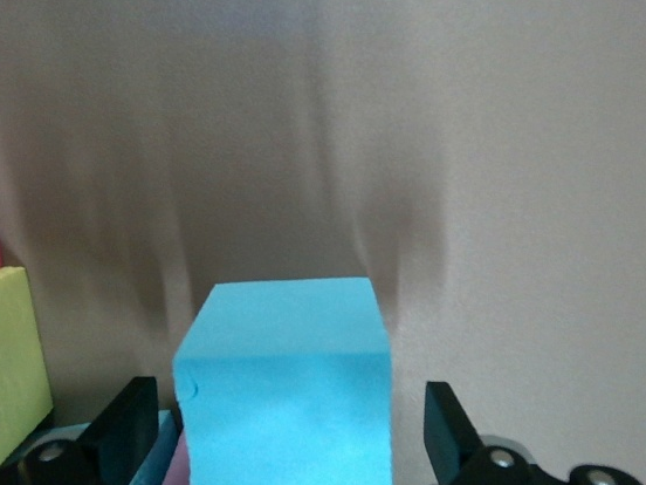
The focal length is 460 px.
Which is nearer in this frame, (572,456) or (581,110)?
(581,110)

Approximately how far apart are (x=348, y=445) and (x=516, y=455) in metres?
0.041

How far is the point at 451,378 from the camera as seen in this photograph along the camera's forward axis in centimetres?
19.3

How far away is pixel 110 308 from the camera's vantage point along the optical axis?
7.17 inches

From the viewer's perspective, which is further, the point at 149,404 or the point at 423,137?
the point at 423,137

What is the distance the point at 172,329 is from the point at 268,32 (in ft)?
0.395

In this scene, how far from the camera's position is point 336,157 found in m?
0.169

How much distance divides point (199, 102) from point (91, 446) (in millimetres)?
114

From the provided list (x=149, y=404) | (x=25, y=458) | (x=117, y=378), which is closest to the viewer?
(x=25, y=458)

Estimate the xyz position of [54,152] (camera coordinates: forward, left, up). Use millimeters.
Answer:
(166, 100, 33)

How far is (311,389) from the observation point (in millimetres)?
117

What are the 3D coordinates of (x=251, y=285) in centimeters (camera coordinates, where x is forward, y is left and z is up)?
(17.0, 2.7, -1.6)

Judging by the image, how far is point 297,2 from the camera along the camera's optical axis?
155mm

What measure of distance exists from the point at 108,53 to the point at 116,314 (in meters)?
0.099

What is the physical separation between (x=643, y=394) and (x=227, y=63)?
219mm

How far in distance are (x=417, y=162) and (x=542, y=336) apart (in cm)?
9.1

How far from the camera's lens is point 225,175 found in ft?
0.555

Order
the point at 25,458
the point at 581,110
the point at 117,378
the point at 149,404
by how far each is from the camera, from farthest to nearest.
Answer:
the point at 117,378 > the point at 581,110 > the point at 149,404 > the point at 25,458

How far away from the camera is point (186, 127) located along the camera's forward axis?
165mm

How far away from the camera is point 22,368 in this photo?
0.174 metres

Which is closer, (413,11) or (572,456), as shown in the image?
(413,11)

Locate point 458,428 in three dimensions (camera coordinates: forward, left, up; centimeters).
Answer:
(12.1, -3.6, -4.9)

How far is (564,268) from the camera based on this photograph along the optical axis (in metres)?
0.181
